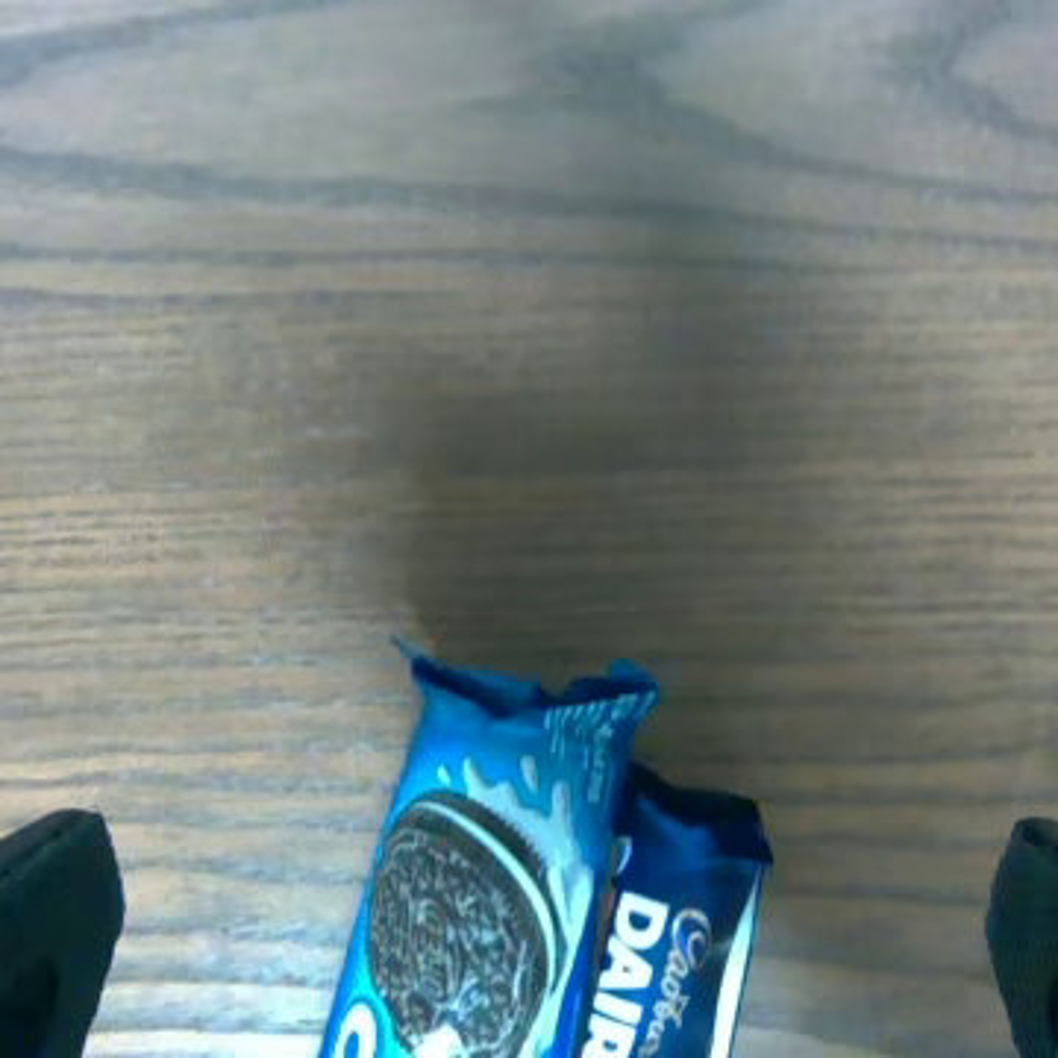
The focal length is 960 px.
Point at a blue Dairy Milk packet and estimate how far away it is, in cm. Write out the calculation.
Pixel: (465, 983)
Edges: (382, 840), (600, 888)
Apparent size = sqrt((600 - 382)^2 + (888 - 840)^2) = 223 px
True size ≈ 4.2 cm
Distance from the camera = focal length * true size / apparent size = 960 * 4.2 / 223 = 18.1 cm
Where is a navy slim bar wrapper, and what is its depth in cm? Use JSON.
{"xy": [695, 847], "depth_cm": 18.9}
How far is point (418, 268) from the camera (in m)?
0.245
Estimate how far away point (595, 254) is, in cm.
24.6
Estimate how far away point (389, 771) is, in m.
0.216
